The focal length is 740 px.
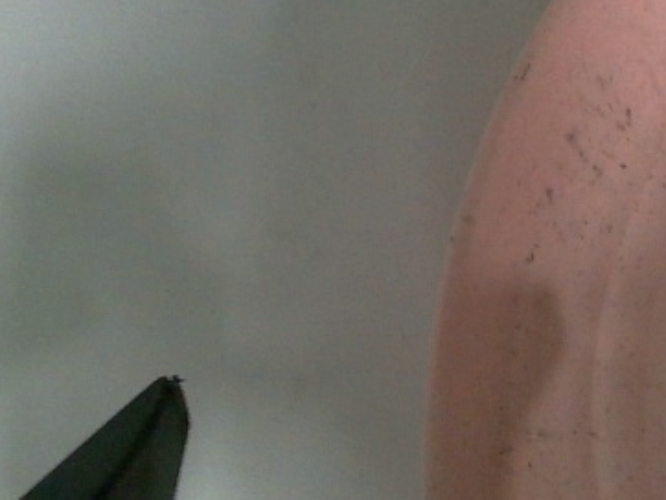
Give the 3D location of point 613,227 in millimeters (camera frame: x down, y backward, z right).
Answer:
(-4, -112, 44)

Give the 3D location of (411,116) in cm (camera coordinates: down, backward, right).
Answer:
(-2.2, -11.7, 1.3)

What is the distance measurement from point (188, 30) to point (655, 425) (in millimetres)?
97

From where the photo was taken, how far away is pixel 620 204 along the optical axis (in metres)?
0.11

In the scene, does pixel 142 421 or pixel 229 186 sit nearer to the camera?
pixel 142 421

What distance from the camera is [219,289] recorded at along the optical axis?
11.6cm

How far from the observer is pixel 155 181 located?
0.384 feet

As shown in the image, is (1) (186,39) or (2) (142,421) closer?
(2) (142,421)

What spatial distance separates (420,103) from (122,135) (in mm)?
48

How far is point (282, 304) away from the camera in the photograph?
116 mm

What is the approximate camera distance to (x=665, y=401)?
11.4cm

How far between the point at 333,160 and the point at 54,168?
4.4 centimetres

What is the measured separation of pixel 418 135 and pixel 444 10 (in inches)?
0.84

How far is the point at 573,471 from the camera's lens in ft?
0.37

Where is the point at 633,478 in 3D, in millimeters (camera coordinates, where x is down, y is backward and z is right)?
(36, -113, 47)

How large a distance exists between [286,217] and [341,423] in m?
0.03

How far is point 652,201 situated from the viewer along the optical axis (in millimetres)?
115

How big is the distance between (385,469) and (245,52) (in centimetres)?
7.0

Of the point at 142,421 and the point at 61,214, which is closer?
the point at 142,421

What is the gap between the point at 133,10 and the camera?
11.8 cm

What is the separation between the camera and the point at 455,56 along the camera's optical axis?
0.387ft
